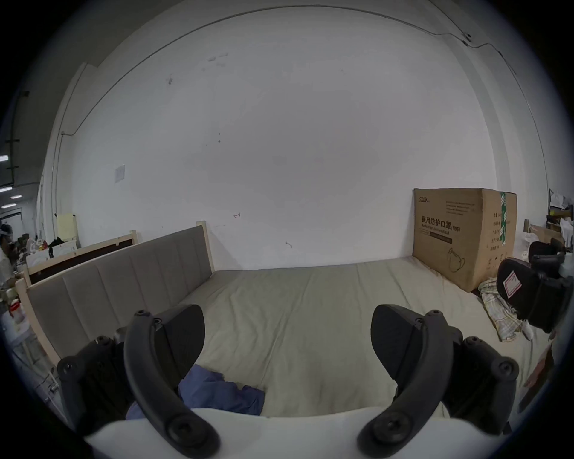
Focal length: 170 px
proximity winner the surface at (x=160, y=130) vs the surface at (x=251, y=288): the surface at (x=251, y=288)
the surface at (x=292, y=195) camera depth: 1.06 meters
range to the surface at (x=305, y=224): 1.08 meters
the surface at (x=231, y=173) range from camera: 1.06 meters
